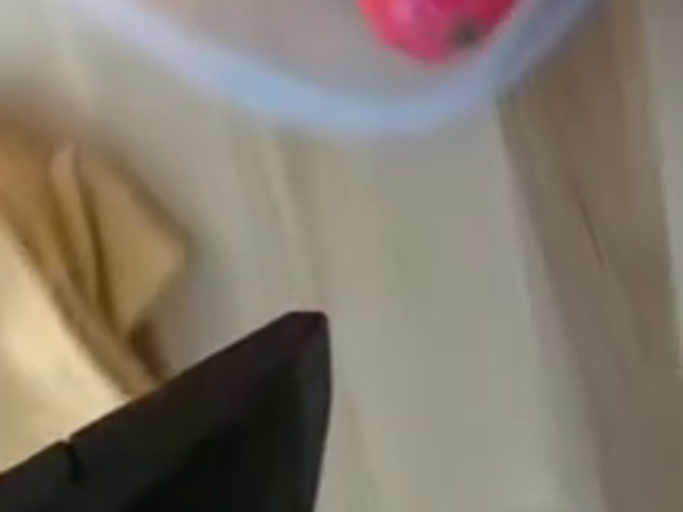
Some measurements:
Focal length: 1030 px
How much distance lies between pixel column 233, row 335 and pixel column 81, row 68, point to point?
Options: 3.6in | 1.2in | 2.1in
3.6in
Where along the depth axis is pixel column 46, row 125, counting from the camera?
Options: 13.3in | 24.4in | 7.2in | 3.9in
13.3in
Determine whether pixel column 398, row 198 is positioned at a distance of less than 24in from the camera.
Options: Yes | No
Yes
Identify the one closer to the camera: pixel column 81, row 68 or pixel column 570, row 243.
Options: pixel column 81, row 68 | pixel column 570, row 243
pixel column 570, row 243
What distance separates pixel column 376, row 144 from the camera?
Options: 11.5in | 5.5in | 24.0in
11.5in
Work out how far pixel column 506, row 281 is from the camera's viewpoint.
Options: 11.5in | 17.9in
11.5in
Estimate the camera's range to pixel column 233, row 335.
Options: 13.2in | 7.7in | 22.5in
13.2in
